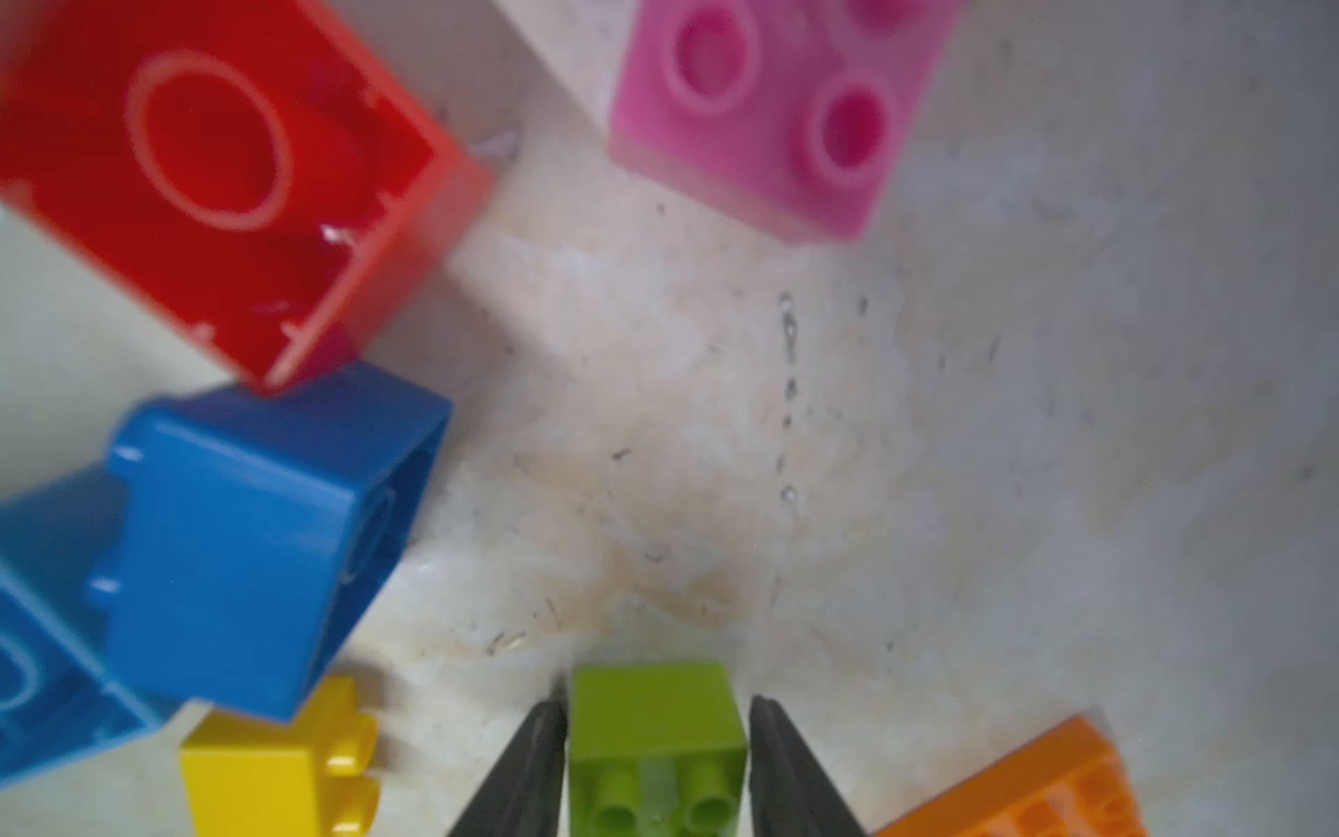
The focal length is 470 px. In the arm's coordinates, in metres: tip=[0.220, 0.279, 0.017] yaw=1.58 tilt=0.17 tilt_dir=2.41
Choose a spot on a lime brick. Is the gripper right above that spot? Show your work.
Lime brick: pixel (655, 730)
Where the gripper would land: (663, 712)
Error right in the picture ~ -0.003 m
Error up in the picture ~ 0.009 m, after correcting for the viewing angle (in raw pixels, the point is below the landing spot)
Picture right, in the arm's axes = (cos(yaw), sin(yaw)) = (cos(1.58), sin(1.58)) = (-0.009, 1.000)
Picture up, in the arm's axes = (-sin(yaw), cos(yaw)) = (-1.000, -0.009)
Move = error right * picture right + error up * picture up = -0.003 * (-0.009, 1.000) + 0.009 * (-1.000, -0.009) = (-0.009, -0.003) m
Target = tip + move = (0.220, 0.279) + (-0.009, -0.003) = (0.211, 0.276) m
Length of the move = sqrt((-0.009)**2 + (-0.003)**2) = 0.009 m
Lined up (within 0.02 m)? 0.009 < 0.02, so yes
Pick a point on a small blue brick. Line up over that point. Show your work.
Small blue brick: pixel (252, 536)
Where the gripper would land: (663, 712)
Error right in the picture ~ -0.045 m
Error up in the picture ~ 0.055 m
Picture right, in the arm's axes = (cos(yaw), sin(yaw)) = (cos(1.58), sin(1.58)) = (-0.009, 1.000)
Picture up, in the arm's axes = (-sin(yaw), cos(yaw)) = (-1.000, -0.009)
Move = error right * picture right + error up * picture up = -0.045 * (-0.009, 1.000) + 0.055 * (-1.000, -0.009) = (-0.055, -0.045) m
Target = tip + move = (0.220, 0.279) + (-0.055, -0.045) = (0.165, 0.234) m
Length of the move = sqrt((-0.055)**2 + (-0.045)**2) = 0.071 m
Lined up already (within 0.02 m)? 0.071 >= 0.02, so no
